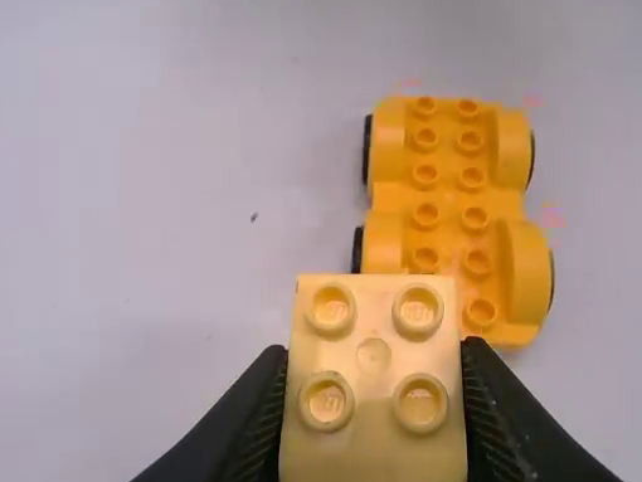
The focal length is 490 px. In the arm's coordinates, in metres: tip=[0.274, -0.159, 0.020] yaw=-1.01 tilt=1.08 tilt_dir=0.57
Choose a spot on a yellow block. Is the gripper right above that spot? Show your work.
Yellow block: at (374, 419)
Spot straight below the gripper: (374, 370)
Offset right in the picture ≈ 0.000 m
Offset up in the picture ≈ -0.011 m
Picture right, in the arm's axes = (cos(yaw), sin(yaw)) = (cos(-1.01), sin(-1.01)) = (0.532, -0.847)
Picture up, in the arm's axes = (-sin(yaw), cos(yaw)) = (0.847, 0.532)
Move = offset right × picture right + offset up × picture up = 0.000 × (0.532, -0.847) + (-0.011) × (0.847, 0.532) = (-0.009, -0.006) m
Target = tip + move = (0.274, -0.159) + (-0.009, -0.006) = (0.265, -0.165) m
Distance to move = √((-0.009)² + (-0.006)²) = 0.011 m
Lined up (within 0.02 m)? 0.011 < 0.02, so yes
